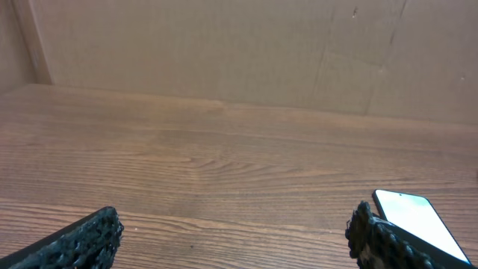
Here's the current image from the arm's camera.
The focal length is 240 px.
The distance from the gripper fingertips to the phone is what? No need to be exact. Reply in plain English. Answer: That's about 0.33 m.
